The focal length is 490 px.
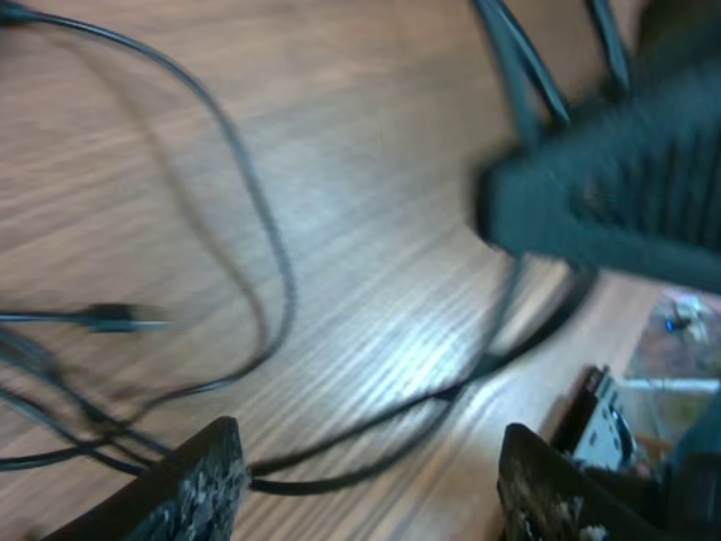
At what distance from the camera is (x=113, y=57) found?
8.89 inches

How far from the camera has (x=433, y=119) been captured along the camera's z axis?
37.2 cm

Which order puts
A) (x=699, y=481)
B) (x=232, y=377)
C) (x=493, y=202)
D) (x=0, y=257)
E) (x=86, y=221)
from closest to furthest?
(x=493, y=202) → (x=0, y=257) → (x=86, y=221) → (x=232, y=377) → (x=699, y=481)

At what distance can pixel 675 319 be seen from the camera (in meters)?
2.30

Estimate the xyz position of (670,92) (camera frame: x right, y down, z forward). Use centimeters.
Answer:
(5.4, -3.1, 8.3)

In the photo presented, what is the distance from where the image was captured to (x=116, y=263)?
0.708 feet

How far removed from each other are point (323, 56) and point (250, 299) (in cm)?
16.3

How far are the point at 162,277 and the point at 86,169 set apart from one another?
56mm

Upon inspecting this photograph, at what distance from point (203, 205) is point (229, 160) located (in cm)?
3.0

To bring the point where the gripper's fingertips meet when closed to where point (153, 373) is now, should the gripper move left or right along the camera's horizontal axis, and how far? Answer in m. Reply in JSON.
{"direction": "left", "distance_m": 0.095}

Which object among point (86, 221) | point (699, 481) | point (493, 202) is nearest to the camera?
point (493, 202)

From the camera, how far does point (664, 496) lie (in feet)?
1.11

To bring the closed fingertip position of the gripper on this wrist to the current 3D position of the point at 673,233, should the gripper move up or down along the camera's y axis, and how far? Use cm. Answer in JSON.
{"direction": "up", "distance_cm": 4.1}

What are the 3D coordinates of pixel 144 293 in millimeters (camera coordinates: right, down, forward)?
(-97, 10, 222)

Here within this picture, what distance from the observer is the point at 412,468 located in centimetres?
31.6

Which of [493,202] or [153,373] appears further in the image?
[153,373]

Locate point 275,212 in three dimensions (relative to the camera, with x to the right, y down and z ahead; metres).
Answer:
(-0.047, -0.032, 0.272)

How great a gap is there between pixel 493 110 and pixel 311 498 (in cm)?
34.5

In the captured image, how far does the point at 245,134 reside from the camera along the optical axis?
26.5cm

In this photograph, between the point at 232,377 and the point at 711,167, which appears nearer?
the point at 711,167

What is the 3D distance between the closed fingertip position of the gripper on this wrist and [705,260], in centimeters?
7.7

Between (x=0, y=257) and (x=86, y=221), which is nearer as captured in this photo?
(x=0, y=257)

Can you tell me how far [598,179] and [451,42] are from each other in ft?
1.17

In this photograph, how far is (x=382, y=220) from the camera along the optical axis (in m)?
0.32

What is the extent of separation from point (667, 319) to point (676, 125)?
2.69 m

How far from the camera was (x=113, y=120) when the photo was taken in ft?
0.73

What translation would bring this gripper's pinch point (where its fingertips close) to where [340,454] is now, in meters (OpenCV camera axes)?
(-0.014, 0.072, 0.186)
